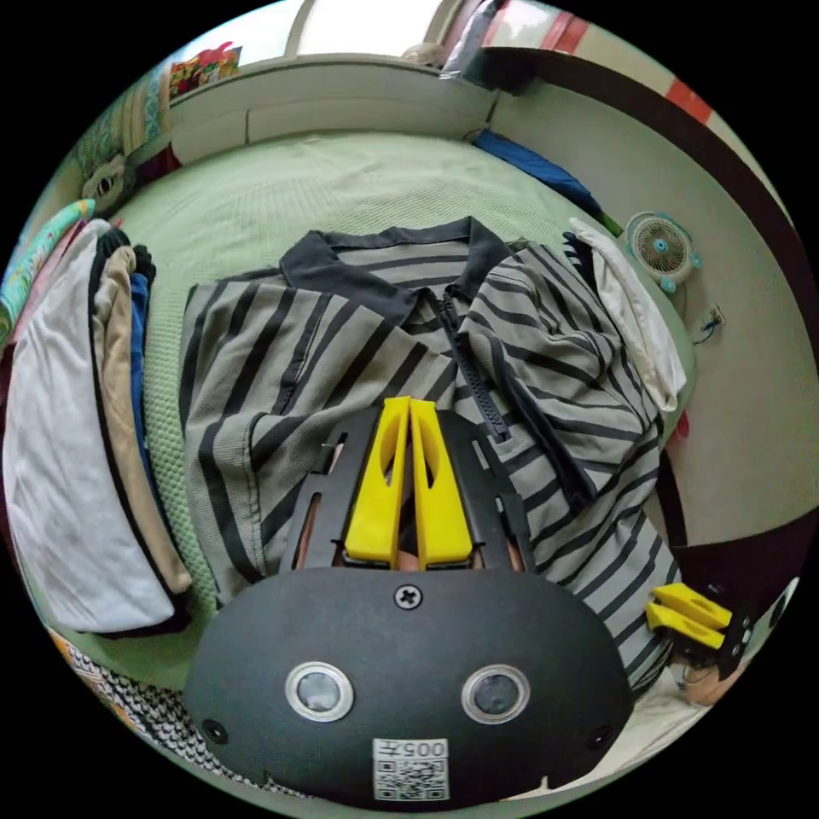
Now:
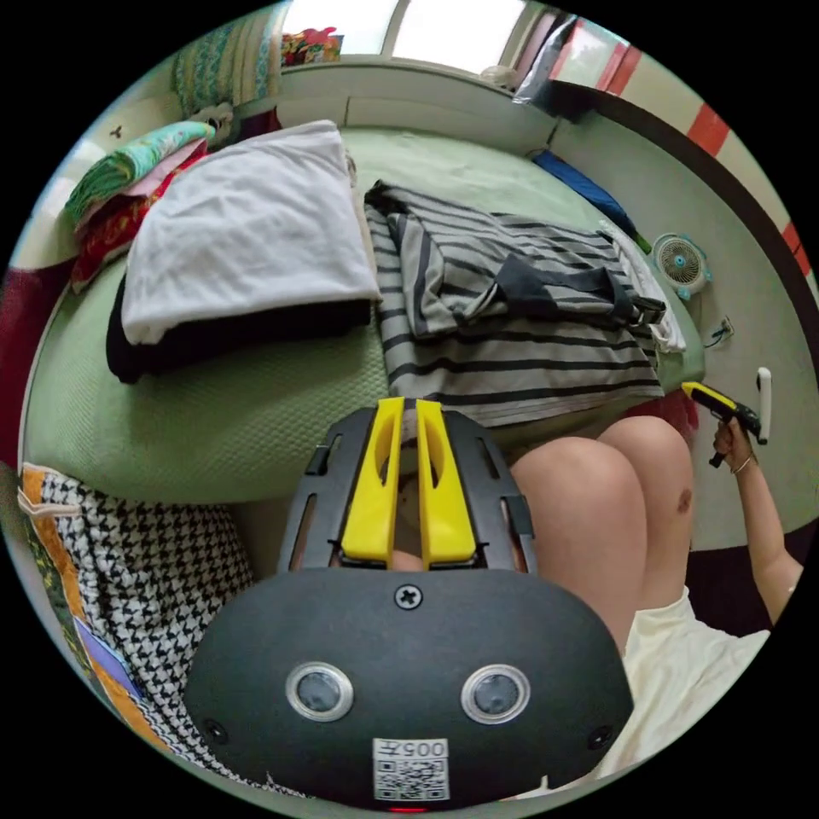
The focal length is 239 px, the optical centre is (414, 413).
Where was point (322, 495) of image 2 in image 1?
on the gripper
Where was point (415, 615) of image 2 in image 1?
on the gripper
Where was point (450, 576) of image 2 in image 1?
on the gripper
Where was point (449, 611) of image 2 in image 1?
on the gripper
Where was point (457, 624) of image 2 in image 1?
on the gripper
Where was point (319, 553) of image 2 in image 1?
on the gripper
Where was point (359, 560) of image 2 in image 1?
on the gripper
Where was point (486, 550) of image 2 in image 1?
on the gripper
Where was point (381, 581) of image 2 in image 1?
on the gripper
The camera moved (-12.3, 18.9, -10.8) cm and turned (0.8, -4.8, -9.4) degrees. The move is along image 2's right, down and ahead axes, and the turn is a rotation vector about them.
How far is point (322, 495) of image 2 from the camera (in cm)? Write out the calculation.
In image 1: it moves with the camera, so can't triangulate
Depth ~ 7.4 cm
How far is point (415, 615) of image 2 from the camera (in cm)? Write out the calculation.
In image 1: it moves with the camera, so can't triangulate
Depth ~ 4.3 cm
